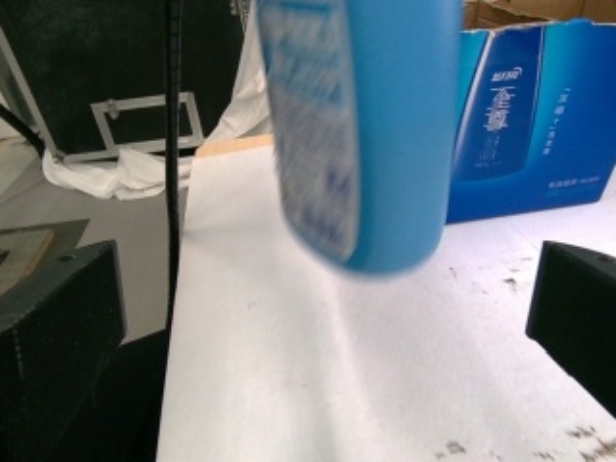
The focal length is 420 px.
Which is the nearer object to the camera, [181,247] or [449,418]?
[449,418]

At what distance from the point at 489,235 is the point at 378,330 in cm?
14.7

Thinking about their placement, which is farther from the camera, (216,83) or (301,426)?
(216,83)

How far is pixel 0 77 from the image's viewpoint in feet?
7.331

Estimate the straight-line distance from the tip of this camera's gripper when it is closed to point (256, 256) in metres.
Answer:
0.259

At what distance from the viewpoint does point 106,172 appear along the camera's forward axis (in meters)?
1.806

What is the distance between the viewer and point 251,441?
0.237m

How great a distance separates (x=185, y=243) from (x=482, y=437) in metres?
0.282

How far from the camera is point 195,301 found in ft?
1.077

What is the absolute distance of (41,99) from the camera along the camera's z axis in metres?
1.765

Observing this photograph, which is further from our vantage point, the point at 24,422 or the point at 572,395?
the point at 572,395

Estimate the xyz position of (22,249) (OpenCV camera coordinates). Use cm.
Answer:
(-104.0, 6.7, 146.1)

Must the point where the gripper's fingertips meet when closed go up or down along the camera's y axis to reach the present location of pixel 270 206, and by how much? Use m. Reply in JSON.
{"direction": "up", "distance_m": 0.031}

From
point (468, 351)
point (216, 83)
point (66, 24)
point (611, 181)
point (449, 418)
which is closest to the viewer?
point (449, 418)

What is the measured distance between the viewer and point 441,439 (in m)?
0.232

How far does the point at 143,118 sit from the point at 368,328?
1867 mm

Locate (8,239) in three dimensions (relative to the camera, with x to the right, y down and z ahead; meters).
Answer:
(-1.129, 0.033, 1.511)

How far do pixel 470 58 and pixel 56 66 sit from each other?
192.4cm

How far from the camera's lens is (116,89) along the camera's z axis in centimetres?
179.6

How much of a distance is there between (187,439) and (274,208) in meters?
0.239

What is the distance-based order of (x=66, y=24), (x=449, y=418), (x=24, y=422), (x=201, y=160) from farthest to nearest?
(x=66, y=24) → (x=201, y=160) → (x=449, y=418) → (x=24, y=422)

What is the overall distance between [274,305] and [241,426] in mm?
97

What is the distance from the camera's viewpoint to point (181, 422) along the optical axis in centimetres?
24.8

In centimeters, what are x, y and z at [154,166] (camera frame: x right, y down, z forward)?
(-67.5, -28.4, 181.0)

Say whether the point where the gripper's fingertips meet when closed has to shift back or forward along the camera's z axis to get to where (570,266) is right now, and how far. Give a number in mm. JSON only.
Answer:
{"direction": "back", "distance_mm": 26}

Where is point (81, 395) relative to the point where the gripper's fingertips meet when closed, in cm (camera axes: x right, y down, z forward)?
(-4.4, 2.3, -4.0)

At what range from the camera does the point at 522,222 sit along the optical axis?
38.1 cm
